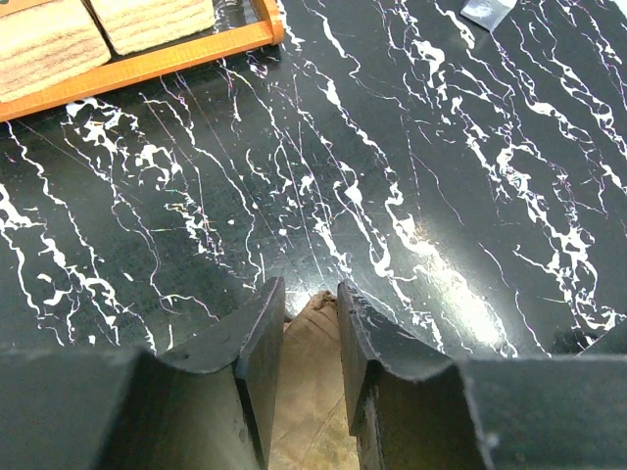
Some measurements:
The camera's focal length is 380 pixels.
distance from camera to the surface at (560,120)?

About 16.8 inches.

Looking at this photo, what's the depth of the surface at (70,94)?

Depth: 13.2 inches.

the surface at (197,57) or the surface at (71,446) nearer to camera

Looks like the surface at (71,446).

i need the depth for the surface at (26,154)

It's roughly 13.6 inches from the lens.

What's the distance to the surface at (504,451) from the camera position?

Roughly 1.2 inches.

